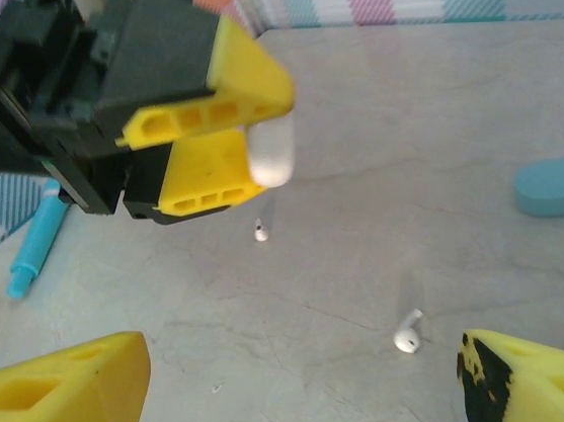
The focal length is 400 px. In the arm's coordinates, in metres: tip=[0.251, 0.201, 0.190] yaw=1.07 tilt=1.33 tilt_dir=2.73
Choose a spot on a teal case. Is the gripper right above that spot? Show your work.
Teal case: at (560, 185)
Going straight down, the gripper lands: below the picture
Offset right in the picture ≈ 0.142 m
Offset up in the picture ≈ 0.171 m
Picture right, in the arm's axes = (cos(yaw), sin(yaw)) = (cos(1.07), sin(1.07)) = (0.480, 0.877)
Picture up, in the arm's axes = (-sin(yaw), cos(yaw)) = (-0.877, 0.480)
Move = offset right × picture right + offset up × picture up = 0.142 × (0.480, 0.877) + 0.171 × (-0.877, 0.480) = (-0.082, 0.207) m
New position = tip + move = (0.251, 0.201) + (-0.082, 0.207) = (0.169, 0.408) m
Length of the move = √((-0.082)² + 0.207²) = 0.223 m
Lined up (within 0.02 m)? 0.223 ≥ 0.02, so no
